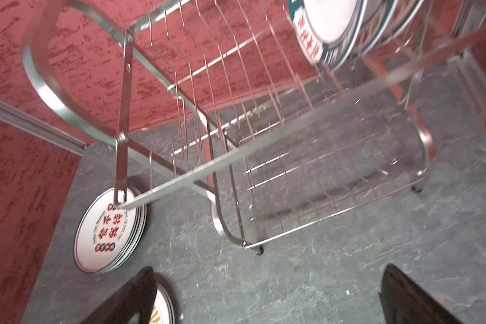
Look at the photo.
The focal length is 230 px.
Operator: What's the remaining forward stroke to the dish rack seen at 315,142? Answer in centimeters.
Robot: approx. 40.9 centimeters
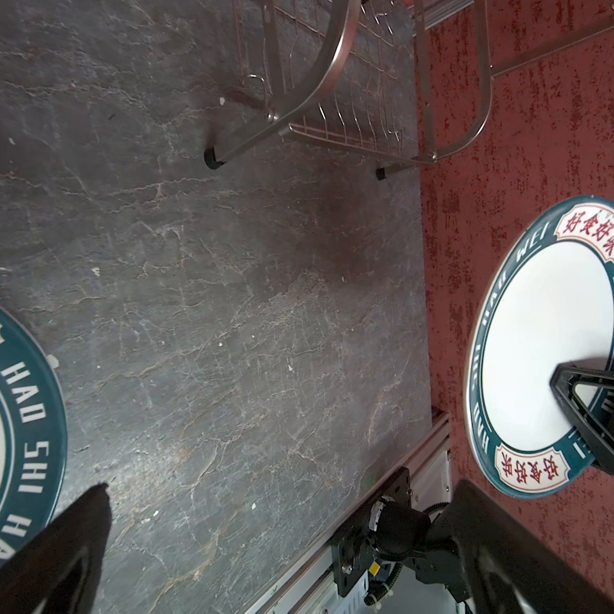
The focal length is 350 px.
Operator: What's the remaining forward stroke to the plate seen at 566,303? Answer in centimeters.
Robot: approx. 14.0 centimeters
